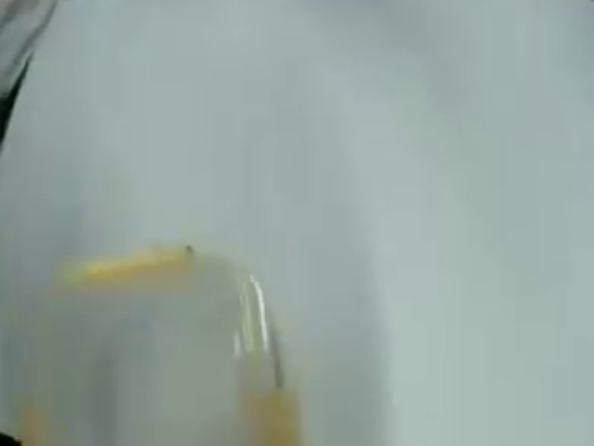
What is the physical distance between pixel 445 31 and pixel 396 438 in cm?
34.7

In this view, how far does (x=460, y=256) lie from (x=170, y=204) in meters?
0.189

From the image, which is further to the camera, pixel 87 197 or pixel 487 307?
pixel 87 197

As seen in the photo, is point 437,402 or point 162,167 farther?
point 162,167

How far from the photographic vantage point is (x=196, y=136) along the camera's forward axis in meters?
0.247

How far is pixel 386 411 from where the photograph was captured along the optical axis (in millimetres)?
176

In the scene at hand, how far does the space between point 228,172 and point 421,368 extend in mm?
170

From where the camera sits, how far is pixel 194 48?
0.289 meters

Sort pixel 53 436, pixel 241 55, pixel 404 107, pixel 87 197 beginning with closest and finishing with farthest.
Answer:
pixel 53 436 → pixel 87 197 → pixel 404 107 → pixel 241 55

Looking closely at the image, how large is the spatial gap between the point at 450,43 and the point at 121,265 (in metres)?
0.342

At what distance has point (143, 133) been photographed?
25.1cm

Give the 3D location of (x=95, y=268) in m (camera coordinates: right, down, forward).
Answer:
(-0.132, 0.027, 0.209)

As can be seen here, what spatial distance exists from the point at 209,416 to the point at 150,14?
1.272 feet

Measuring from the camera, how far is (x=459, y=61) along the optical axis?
28.0 cm

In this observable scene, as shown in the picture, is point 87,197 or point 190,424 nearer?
point 190,424

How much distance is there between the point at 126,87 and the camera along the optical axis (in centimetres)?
27.5

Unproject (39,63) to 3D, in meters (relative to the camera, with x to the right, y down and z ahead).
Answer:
(-0.279, -0.208, 0.313)

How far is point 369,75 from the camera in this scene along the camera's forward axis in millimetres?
268

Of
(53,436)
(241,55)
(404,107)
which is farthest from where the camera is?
(241,55)

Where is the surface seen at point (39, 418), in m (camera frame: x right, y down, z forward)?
(-0.171, 0.128, 0.169)

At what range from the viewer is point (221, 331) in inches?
7.61

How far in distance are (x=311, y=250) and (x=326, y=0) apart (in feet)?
0.875

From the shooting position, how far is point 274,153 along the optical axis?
23.8 cm
